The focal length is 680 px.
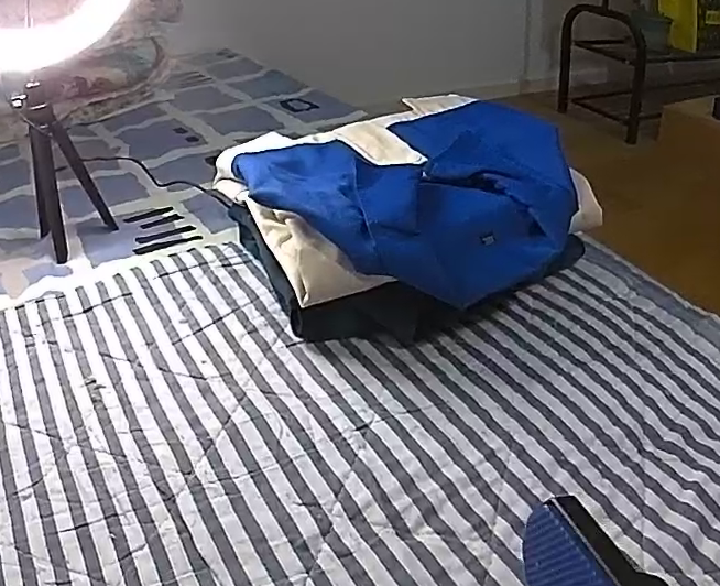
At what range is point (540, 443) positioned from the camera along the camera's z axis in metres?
0.504

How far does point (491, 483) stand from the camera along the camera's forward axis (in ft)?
1.554

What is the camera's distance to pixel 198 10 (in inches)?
65.76

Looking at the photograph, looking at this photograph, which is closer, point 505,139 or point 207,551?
point 207,551

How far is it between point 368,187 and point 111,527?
0.363 metres

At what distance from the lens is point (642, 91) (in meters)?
2.070

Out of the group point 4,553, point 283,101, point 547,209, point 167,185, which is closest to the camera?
point 4,553

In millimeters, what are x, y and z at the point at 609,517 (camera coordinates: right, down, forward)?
(184, 155, 446)

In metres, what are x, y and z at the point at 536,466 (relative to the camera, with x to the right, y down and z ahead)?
(0.135, 0.126, 0.485)

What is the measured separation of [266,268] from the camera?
66.9cm

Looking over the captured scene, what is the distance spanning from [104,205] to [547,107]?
1901 mm

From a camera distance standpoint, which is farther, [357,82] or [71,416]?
[357,82]

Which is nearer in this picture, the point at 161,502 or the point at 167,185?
the point at 161,502

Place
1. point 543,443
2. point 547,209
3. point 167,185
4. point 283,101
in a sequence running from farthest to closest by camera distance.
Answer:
point 283,101
point 167,185
point 547,209
point 543,443

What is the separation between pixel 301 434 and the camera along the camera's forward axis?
0.512 m

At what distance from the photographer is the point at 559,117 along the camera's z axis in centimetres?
225.9

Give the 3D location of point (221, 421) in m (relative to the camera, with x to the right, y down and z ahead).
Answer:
(-0.108, 0.101, 0.522)

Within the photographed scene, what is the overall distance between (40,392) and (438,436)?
34.1 centimetres

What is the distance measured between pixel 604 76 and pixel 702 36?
444 mm

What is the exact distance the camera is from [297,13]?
184.0 cm

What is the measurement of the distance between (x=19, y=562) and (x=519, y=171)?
1.877 ft

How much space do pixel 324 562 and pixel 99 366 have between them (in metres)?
0.292

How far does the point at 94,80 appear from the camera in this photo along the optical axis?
1.158 meters
